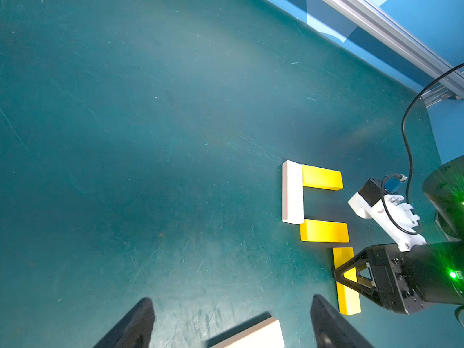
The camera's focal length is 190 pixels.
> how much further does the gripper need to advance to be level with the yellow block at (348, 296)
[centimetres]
11.8 centimetres
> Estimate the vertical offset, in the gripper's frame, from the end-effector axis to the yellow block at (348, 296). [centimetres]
Down by 18.0 centimetres
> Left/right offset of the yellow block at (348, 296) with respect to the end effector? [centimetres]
Right by 16.8 centimetres
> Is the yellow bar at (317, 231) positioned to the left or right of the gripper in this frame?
Right
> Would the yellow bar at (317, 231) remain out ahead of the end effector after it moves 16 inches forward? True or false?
False
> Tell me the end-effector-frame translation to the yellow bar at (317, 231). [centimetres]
Right by 12.3 centimetres; down by 10.2 centimetres; forward by 15.9 centimetres
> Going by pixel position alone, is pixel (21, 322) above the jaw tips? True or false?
False
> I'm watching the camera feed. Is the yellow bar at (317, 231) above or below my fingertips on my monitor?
Above
